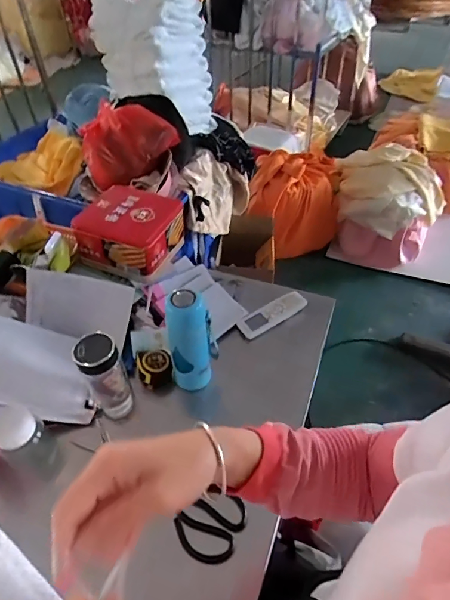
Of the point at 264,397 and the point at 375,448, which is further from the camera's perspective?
the point at 264,397

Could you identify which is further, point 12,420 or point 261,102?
point 261,102

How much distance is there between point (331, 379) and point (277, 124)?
1.73 m

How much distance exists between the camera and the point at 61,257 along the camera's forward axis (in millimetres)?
853

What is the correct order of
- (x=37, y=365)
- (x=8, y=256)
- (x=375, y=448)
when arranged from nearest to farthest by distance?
(x=375, y=448), (x=37, y=365), (x=8, y=256)

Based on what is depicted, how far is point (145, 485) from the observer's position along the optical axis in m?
0.26

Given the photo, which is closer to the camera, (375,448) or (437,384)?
(375,448)

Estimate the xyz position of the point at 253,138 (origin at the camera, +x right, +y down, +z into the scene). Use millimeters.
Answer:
(190, -1079, 2705)

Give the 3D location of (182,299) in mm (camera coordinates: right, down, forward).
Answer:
(-67, -1, 641)

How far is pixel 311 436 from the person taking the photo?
37.3 centimetres

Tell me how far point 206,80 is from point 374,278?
125.0cm

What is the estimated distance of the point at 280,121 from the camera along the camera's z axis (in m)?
2.50

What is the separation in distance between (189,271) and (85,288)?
244mm

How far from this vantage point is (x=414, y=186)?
202.3 cm

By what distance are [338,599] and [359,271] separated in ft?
6.44

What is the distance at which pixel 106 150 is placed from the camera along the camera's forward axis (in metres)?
1.16

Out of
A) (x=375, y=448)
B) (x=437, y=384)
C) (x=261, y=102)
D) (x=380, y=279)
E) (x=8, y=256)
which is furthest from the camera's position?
(x=261, y=102)

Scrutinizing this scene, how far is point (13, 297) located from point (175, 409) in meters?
0.46

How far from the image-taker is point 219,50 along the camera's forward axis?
2.22m

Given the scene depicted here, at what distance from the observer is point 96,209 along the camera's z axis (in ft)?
2.83

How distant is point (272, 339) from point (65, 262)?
468mm

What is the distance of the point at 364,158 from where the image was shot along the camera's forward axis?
206.9 cm

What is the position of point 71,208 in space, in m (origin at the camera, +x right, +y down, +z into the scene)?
(-0.485, -0.289, 1.278)
